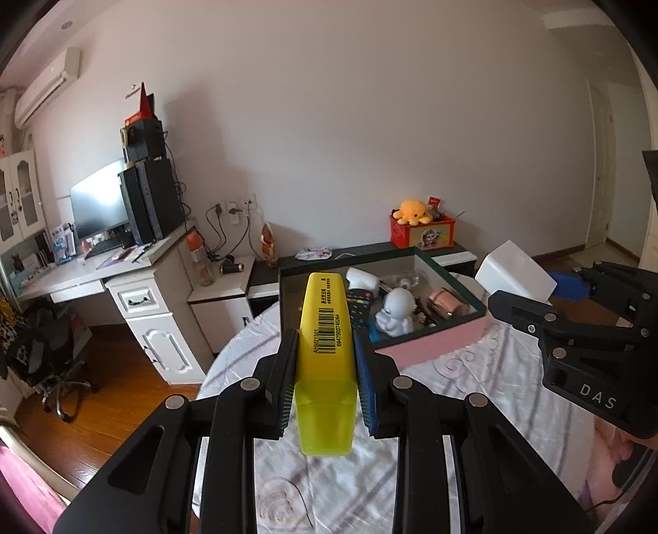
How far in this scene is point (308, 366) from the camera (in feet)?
0.319

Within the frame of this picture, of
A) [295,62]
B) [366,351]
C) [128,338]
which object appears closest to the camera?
[366,351]

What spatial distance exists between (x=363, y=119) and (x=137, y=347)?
2017 mm

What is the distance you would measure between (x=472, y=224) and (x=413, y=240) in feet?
2.023

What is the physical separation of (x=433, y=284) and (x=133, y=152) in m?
1.251

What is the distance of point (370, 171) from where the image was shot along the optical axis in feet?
4.194

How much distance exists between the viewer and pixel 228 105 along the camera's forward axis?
1033 mm

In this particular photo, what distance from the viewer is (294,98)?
1069 millimetres

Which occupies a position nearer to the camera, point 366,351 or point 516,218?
point 366,351

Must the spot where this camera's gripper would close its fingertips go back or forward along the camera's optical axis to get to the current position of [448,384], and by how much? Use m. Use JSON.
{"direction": "forward", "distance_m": 0.130}

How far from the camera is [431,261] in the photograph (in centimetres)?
43.4

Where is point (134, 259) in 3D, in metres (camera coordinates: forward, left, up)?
(0.795, 0.737, 0.042)

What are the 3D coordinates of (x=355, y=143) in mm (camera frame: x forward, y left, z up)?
(1209, -175, 663)

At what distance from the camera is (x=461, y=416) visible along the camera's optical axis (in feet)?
0.202

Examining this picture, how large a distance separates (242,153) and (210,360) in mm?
1083

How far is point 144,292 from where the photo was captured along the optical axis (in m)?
0.837

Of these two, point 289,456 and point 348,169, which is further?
point 348,169

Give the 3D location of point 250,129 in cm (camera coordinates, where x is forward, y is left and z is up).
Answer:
(110.9, 36.5, 71.6)

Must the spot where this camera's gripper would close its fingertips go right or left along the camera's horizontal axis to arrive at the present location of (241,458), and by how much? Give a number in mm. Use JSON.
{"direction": "left", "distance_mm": 19}

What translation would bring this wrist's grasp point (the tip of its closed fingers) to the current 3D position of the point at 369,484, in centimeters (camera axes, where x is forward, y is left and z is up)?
(3.9, -4.3, -16.5)

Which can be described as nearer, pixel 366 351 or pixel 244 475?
pixel 244 475

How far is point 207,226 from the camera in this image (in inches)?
50.40

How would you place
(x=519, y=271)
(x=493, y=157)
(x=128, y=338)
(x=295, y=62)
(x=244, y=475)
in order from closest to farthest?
(x=244, y=475) < (x=519, y=271) < (x=295, y=62) < (x=493, y=157) < (x=128, y=338)

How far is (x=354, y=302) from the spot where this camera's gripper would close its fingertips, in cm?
25.3

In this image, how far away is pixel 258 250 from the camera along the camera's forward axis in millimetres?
1388

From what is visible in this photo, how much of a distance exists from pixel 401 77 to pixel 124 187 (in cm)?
151.0

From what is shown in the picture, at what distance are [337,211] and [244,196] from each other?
1.646 feet
